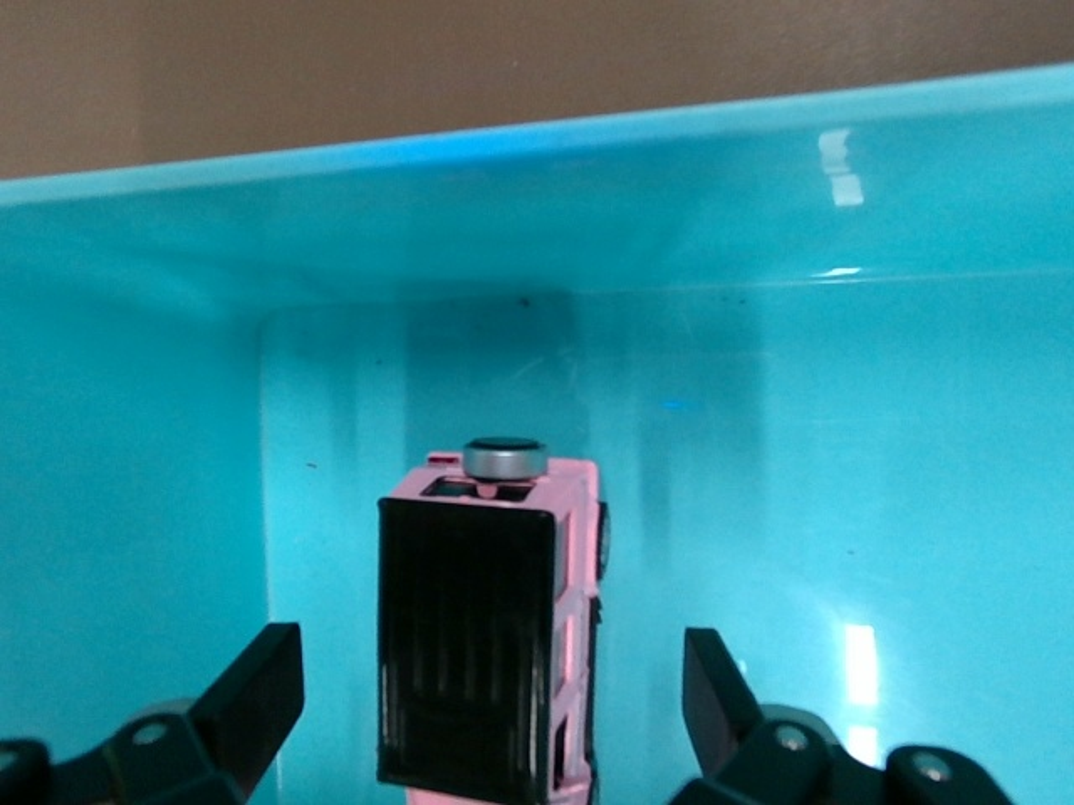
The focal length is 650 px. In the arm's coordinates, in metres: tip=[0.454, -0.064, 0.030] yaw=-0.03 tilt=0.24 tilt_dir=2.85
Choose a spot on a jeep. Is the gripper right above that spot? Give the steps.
Jeep: pixel (487, 656)
Going straight down, the gripper lands at: (498, 641)
Offset right in the picture: about 0.003 m
Offset up in the picture: about 0.004 m
Picture right, in the arm's axes = (cos(yaw), sin(yaw)) = (cos(-0.03), sin(-0.03)) = (1.000, -0.030)
Picture up, in the arm's axes = (-sin(yaw), cos(yaw)) = (0.030, 1.000)
Move = offset right * picture right + offset up * picture up = 0.003 * (1.000, -0.030) + 0.004 * (0.030, 1.000) = (0.003, 0.004) m
New position = tip + move = (0.454, -0.064) + (0.003, 0.004) = (0.457, -0.060) m
Length of the move = sqrt(0.003^2 + 0.004^2) = 0.005 m
Lined up (within 0.02 m)? 0.005 < 0.02, so yes
